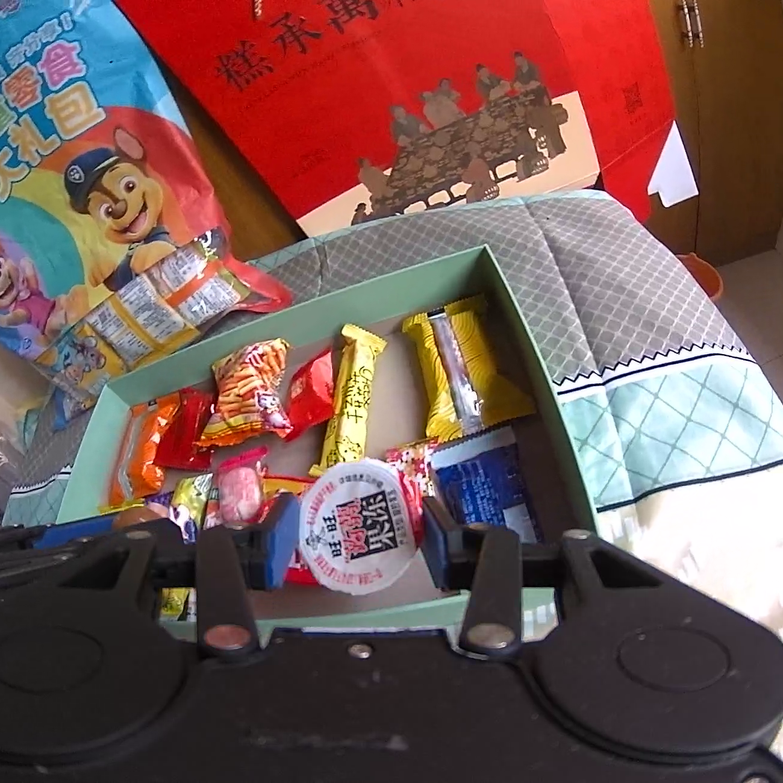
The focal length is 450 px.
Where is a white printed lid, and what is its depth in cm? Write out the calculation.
Pixel: (361, 530)
Edge pixels: (358, 596), (362, 458)
Size in the image = sqrt((362 - 358)^2 + (596 - 458)^2) = 138 px
True size: about 4.4 cm
Distance = focal length * true size / size in the image = 450 * 4.4 / 138 = 14.3 cm
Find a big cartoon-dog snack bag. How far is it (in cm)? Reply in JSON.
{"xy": [40, 199], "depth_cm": 36.0}
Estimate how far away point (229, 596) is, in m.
0.07
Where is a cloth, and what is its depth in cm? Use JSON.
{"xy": [703, 422], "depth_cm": 21.7}
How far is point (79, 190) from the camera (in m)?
0.37
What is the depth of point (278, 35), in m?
0.31
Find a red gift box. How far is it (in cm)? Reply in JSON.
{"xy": [402, 109], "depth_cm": 38.2}
